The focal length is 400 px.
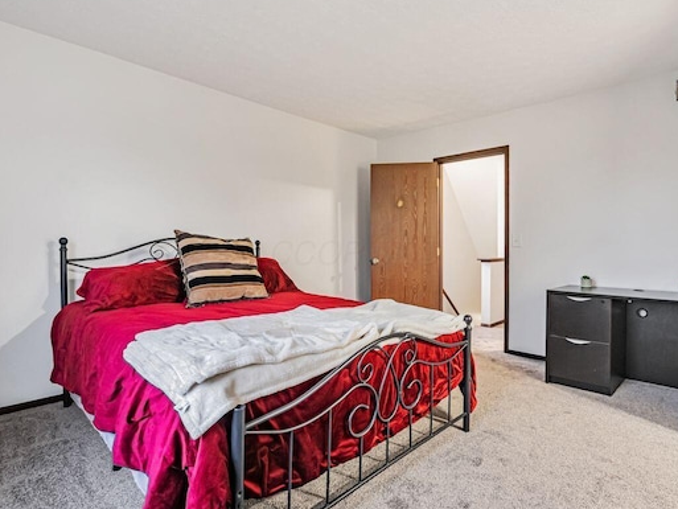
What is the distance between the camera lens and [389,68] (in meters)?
2.90

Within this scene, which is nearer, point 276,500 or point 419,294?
point 276,500

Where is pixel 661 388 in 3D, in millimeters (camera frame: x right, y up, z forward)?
(2310, -953, 2778)

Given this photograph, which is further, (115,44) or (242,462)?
(115,44)

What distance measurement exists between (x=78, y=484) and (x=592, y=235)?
3733 millimetres

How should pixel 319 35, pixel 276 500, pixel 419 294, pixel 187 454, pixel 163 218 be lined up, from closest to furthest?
1. pixel 187 454
2. pixel 276 500
3. pixel 319 35
4. pixel 163 218
5. pixel 419 294

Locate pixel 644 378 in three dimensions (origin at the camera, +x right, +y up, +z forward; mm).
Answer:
(2270, -921, 2887)

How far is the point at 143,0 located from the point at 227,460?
7.57 ft

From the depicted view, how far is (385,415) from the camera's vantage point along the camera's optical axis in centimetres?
184

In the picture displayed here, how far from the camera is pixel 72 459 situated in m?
1.96

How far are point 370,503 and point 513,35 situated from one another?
2638 millimetres

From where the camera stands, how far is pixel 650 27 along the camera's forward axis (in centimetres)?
227

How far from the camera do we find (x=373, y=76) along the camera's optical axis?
304 centimetres

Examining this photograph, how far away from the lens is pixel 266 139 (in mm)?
3784

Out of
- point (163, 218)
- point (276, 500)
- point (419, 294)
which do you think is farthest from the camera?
point (419, 294)

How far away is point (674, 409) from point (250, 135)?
148 inches

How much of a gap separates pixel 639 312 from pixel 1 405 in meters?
4.31

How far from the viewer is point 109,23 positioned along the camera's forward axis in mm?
2419

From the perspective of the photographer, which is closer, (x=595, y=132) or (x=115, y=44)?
(x=115, y=44)

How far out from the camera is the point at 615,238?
3139 mm

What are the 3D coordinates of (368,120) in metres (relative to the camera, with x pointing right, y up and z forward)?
(0.31, 1.39, 4.13)

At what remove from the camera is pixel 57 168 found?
2.66m

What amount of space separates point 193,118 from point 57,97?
90 cm
